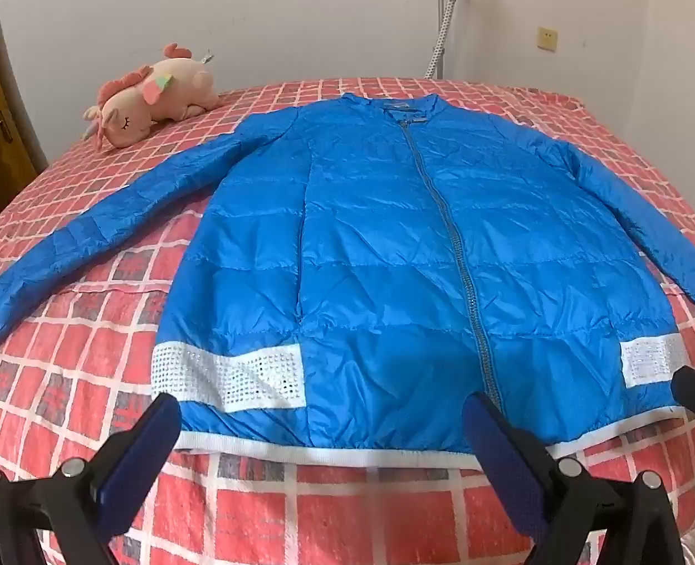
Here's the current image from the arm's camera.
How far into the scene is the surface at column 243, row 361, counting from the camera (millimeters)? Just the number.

200

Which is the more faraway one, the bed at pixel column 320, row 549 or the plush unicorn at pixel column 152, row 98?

plush unicorn

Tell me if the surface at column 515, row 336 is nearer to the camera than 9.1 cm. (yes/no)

no

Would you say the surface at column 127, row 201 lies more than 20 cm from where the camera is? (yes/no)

yes

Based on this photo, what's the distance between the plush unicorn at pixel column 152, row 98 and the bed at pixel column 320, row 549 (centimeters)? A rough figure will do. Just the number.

73

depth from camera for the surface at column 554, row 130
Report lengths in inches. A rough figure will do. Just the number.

21

